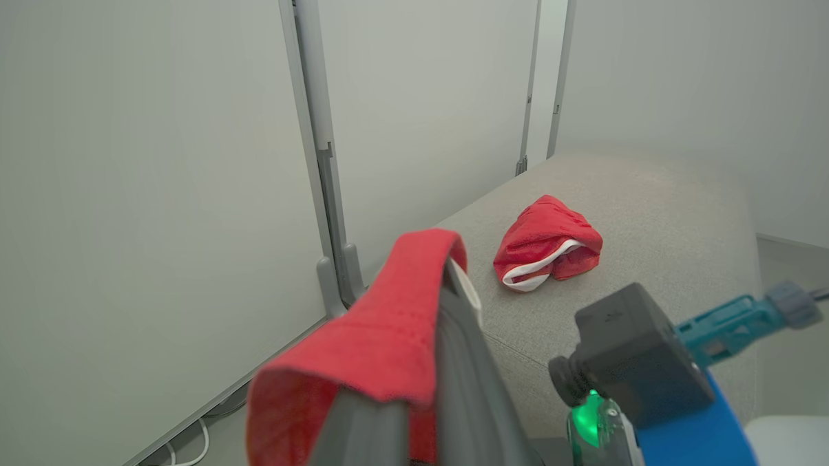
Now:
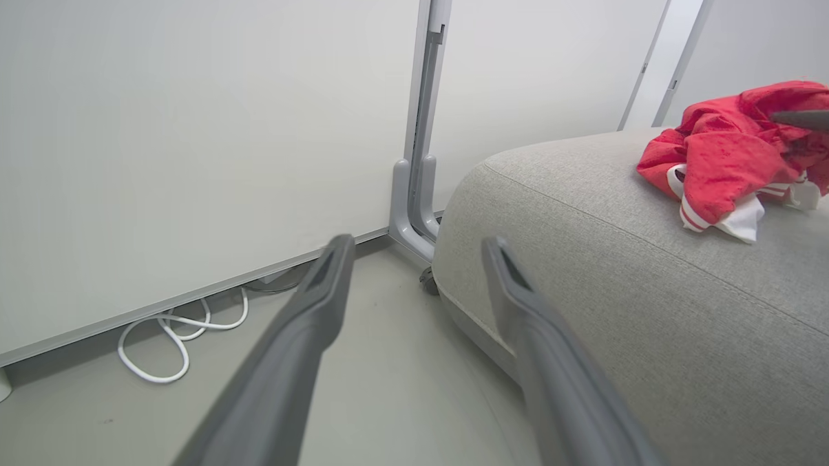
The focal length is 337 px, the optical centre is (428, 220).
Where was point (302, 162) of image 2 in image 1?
[227, 299]
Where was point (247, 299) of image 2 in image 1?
[206, 428]
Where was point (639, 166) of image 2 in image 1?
[494, 263]
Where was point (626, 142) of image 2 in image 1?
[500, 216]
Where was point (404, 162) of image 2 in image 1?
[325, 260]
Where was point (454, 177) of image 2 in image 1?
[375, 252]
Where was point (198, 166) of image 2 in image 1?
[130, 341]
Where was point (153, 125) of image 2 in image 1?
[81, 325]
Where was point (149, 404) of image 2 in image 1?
out of view
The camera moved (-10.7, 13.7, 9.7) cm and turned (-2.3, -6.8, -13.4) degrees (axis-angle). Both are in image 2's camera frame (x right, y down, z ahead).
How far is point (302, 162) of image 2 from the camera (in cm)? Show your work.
In image 1: (227, 299)
Lens distortion: small
Corrected for the turn = (227, 299) rotated by (2.3, 6.8, 13.4) degrees = (268, 240)
Shift in y = 240 − 162 = 78 px
Pixels from centre = 240 − 220 = 20 px
Depth = (focal length × move down − pixels from centre × move ahead) ÷ shift = (337 × 13.7 − 20 × 9.7) ÷ 78 = (4616.9 − 194) ÷ 78 = 4422.9 ÷ 78 = 56.7 cm
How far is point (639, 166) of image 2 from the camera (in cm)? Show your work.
In image 1: (494, 263)
Lens distortion: small
Corrected for the turn = (494, 263) rotated by (2.3, 6.8, 13.4) degrees = (525, 270)
Shift in x = 525 − 639 = -114 px
Pixels from centre = 525 − 428 = 97 px
Depth = (focal length × move right − pixels from centre × move ahead) ÷ shift = (337 × (-10.7) − 97 × 9.7) ÷ (-114) = (-3605.9 − 940.9) ÷ (-114) = -4546.8 ÷ (-114) = 39.9 cm
